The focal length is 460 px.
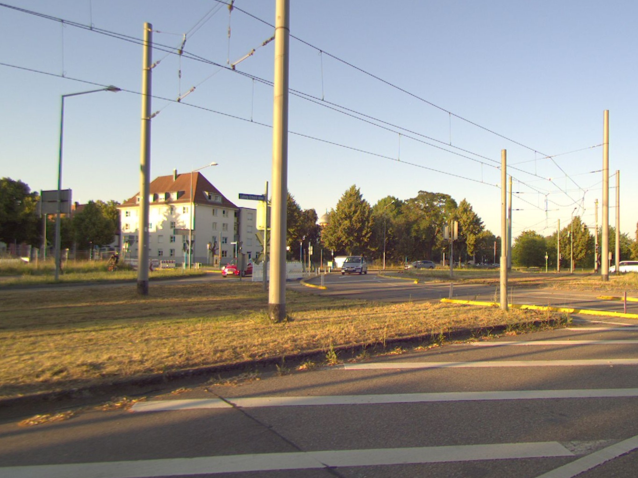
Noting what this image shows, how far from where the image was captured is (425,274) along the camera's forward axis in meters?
25.5

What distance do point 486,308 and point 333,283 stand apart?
11.1m

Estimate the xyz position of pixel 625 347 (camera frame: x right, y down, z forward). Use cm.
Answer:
(456, 156, 643)

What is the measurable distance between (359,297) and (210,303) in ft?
13.4

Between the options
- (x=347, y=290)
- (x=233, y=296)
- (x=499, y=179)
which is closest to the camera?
(x=499, y=179)

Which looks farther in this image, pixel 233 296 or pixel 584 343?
pixel 233 296

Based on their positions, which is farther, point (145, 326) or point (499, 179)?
point (499, 179)

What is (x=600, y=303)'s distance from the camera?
11.9 metres

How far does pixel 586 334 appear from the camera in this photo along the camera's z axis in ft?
24.2

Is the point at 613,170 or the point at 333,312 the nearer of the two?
the point at 333,312

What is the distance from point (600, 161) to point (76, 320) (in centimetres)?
2396

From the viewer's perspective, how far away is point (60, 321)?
30.7 ft

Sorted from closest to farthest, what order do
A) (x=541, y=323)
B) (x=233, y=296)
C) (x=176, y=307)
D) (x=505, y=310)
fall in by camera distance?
(x=541, y=323) → (x=505, y=310) → (x=176, y=307) → (x=233, y=296)

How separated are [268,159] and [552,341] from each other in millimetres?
5945

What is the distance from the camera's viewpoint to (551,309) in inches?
369

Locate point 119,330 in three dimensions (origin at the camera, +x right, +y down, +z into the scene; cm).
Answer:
(-333, 148, 805)

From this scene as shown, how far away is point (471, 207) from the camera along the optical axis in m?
74.5

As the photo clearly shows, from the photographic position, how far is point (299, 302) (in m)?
12.3

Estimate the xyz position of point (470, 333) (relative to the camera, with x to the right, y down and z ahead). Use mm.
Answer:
(2494, 1504, 7334)

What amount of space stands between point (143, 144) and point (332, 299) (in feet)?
26.7

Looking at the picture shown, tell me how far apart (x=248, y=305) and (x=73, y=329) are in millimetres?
4171

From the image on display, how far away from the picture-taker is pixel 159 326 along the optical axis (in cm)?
859

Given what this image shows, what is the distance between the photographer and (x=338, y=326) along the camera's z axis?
23.4 ft
